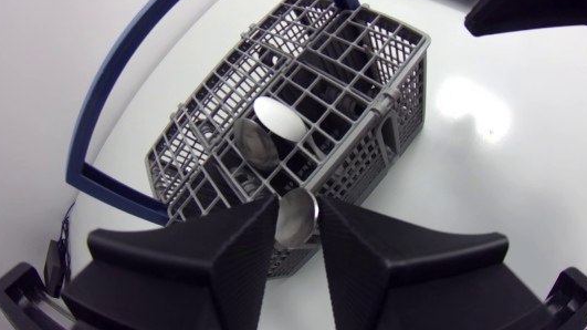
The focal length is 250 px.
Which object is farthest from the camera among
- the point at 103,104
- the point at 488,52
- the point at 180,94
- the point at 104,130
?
the point at 104,130

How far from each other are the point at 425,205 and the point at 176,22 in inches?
26.06

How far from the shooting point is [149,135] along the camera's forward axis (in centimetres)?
44.4

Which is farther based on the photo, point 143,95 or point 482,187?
point 143,95

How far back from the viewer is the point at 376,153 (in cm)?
17.8

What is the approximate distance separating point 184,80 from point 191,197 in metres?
0.38

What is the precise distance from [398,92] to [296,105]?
0.06 metres

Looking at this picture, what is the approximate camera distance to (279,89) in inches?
6.30

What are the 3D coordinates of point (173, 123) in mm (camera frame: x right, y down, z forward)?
(-111, -36, 208)

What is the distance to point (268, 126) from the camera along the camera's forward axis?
0.407ft

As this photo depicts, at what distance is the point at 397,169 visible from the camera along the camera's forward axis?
0.23 meters

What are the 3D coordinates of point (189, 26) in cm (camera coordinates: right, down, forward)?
(-28.0, -36.0, 54.8)

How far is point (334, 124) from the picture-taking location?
14.5 centimetres

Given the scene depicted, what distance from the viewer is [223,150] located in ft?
0.54

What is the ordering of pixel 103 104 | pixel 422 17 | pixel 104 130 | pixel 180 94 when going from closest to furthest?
1. pixel 103 104
2. pixel 422 17
3. pixel 180 94
4. pixel 104 130

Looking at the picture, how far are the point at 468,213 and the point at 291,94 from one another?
18.6cm

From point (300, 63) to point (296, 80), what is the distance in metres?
0.01

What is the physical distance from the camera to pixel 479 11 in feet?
0.25

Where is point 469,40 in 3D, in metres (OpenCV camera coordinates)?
(0.218, -0.147, 0.224)

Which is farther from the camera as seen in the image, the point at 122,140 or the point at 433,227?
the point at 122,140

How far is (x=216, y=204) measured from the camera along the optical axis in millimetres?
157

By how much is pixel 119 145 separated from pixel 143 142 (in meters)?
0.12

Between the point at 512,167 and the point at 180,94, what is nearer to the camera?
the point at 512,167
